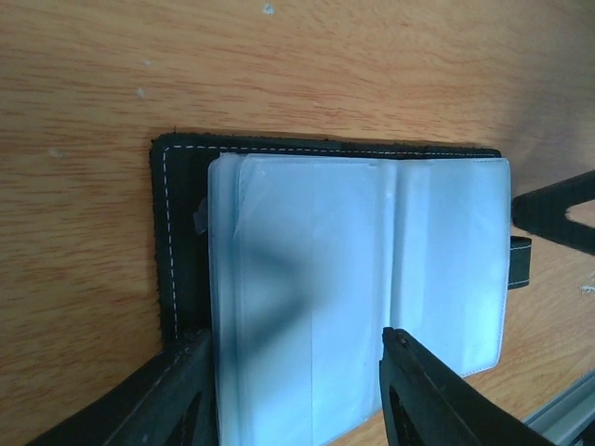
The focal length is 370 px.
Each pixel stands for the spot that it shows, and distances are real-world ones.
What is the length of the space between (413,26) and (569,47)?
5.21 inches

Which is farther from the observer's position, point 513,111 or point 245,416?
point 513,111

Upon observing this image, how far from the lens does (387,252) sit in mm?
129

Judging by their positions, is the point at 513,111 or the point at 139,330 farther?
the point at 513,111

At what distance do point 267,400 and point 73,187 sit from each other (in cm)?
7.7

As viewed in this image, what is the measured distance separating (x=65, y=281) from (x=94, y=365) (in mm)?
23

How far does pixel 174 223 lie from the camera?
91mm

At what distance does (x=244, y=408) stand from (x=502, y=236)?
0.419 ft

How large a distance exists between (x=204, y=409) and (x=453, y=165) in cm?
12.2

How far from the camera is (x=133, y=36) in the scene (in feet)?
0.276

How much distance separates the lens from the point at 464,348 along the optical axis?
0.503 ft

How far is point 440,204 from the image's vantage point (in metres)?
0.142

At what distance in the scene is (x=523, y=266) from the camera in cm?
17.0

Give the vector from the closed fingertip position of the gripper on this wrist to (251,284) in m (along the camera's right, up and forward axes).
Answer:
(-0.012, 0.016, 0.003)

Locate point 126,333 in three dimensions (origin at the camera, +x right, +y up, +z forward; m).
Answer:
(-0.042, -0.028, 0.091)

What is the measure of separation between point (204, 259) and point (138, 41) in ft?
0.182

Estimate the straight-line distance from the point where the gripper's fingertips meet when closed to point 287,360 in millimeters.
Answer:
15

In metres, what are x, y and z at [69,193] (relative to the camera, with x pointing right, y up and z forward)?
(-0.051, 0.006, 0.081)

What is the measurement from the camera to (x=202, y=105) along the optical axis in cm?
9.5

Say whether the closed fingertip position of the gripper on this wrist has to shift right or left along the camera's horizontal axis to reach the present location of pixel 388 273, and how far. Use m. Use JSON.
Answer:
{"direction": "right", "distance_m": 0.033}

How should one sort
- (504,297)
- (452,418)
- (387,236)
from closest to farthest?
1. (452,418)
2. (387,236)
3. (504,297)

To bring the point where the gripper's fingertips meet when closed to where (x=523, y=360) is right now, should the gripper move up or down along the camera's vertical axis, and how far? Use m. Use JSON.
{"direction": "down", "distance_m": 0.051}

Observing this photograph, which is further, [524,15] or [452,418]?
[524,15]

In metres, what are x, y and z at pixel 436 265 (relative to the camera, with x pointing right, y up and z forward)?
(0.056, -0.018, 0.144)

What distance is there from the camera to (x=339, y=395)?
0.123 meters

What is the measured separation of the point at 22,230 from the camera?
77mm

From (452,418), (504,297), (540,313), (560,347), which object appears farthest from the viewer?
(560,347)
